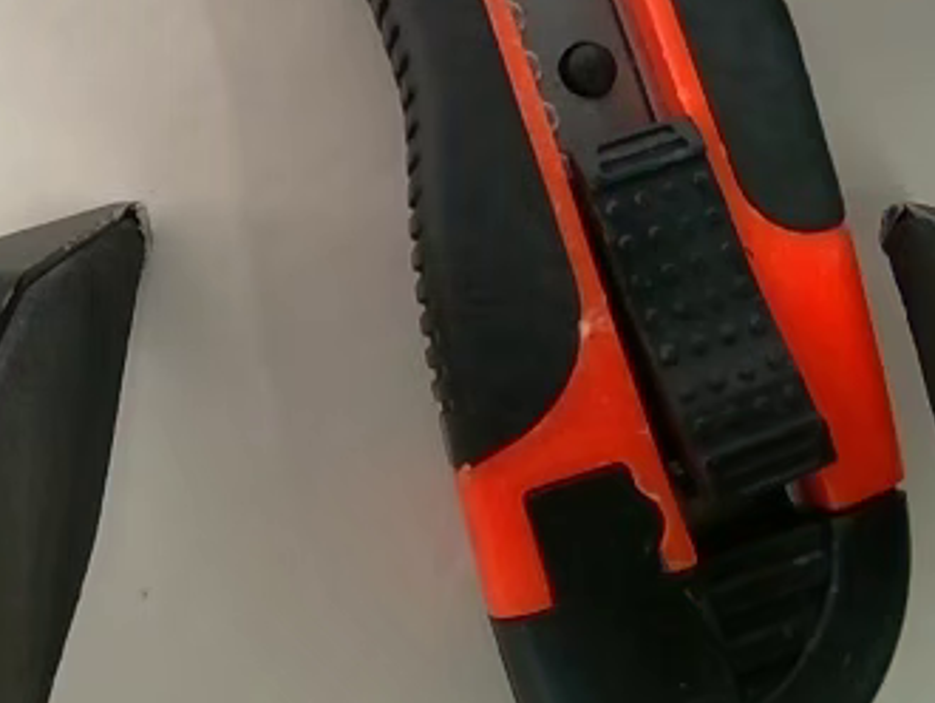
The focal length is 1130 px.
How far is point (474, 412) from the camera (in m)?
0.084
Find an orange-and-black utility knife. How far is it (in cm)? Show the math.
Position in the image: (653, 352)
Opposite edges: (409, 178), (807, 89)
Apparent size = √((807 − 409)² + (178 − 89)²) = 408 px
Physical size ≈ 3.3 cm
Depth = focal length × physical size ÷ apparent size = 1130 × 3.3 ÷ 408 = 9.1 cm
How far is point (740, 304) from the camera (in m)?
0.085
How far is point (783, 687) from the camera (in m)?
0.084
